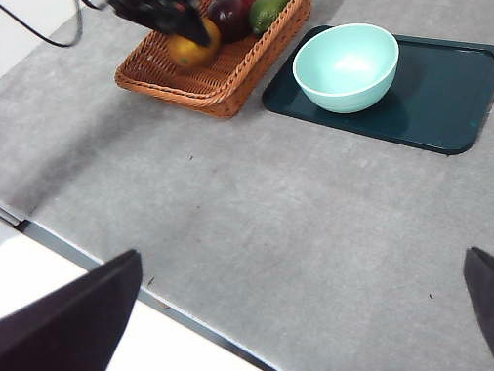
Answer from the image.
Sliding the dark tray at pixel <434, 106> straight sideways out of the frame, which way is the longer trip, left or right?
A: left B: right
A
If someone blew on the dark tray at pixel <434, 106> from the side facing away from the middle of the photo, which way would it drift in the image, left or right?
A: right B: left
B
